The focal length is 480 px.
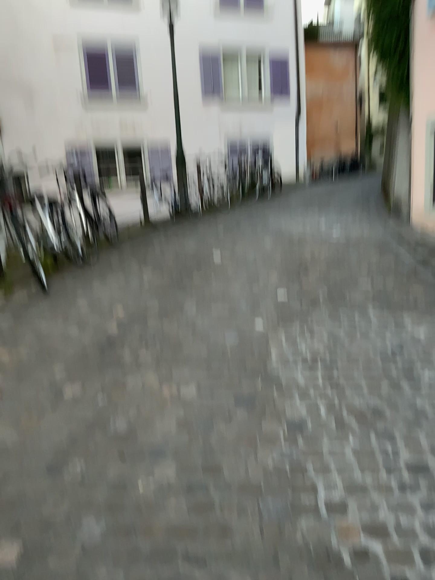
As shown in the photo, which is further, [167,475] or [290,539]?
[167,475]

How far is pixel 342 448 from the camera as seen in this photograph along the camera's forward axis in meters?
2.04

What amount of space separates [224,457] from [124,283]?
2.75 meters

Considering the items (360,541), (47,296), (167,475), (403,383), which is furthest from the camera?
(47,296)

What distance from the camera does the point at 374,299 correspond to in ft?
12.8

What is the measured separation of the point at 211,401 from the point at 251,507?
2.57 feet

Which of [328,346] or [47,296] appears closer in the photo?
[328,346]

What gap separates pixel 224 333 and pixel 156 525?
175 cm

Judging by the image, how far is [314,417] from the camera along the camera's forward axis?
90.2 inches

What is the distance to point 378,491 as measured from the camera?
1.79 metres

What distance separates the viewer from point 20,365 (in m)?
2.97

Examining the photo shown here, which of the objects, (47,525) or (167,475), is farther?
(167,475)

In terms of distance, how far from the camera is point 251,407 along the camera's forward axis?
2.41 m

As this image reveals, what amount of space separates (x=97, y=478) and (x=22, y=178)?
3205 mm

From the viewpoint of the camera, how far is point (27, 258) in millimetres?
4309

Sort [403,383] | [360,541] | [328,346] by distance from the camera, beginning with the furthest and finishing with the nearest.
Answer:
1. [328,346]
2. [403,383]
3. [360,541]

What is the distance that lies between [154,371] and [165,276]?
1972 mm

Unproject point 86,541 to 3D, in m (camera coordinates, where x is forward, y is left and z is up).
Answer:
(1.63, 0.44, -0.87)

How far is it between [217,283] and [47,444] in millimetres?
2522

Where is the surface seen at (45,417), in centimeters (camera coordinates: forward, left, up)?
(239, 85, -66)

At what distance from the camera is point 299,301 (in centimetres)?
390

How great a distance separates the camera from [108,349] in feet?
10.3

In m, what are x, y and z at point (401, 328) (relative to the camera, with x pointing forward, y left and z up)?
(3.31, -1.26, -0.31)
